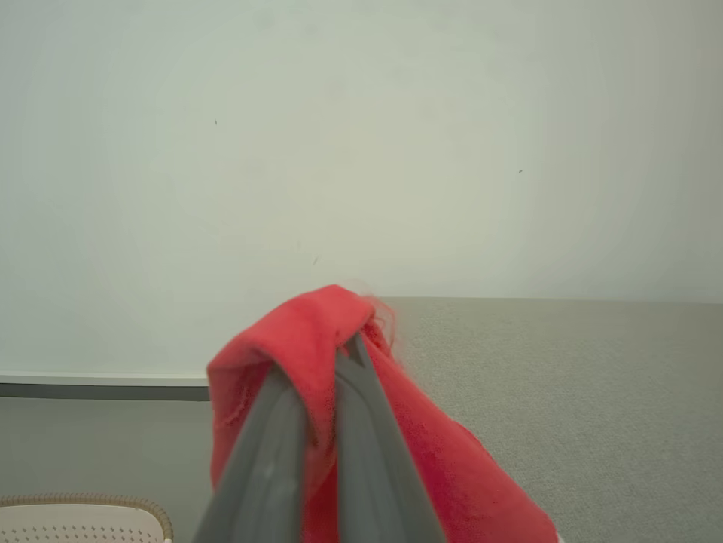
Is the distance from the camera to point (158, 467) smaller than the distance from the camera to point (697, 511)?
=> no
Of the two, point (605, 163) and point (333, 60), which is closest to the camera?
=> point (333, 60)
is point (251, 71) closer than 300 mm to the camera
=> no
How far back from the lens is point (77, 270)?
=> about 656 mm
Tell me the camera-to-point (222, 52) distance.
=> about 588 mm
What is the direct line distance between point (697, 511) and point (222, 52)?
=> about 783 mm
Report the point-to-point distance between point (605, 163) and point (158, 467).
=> about 1016 mm
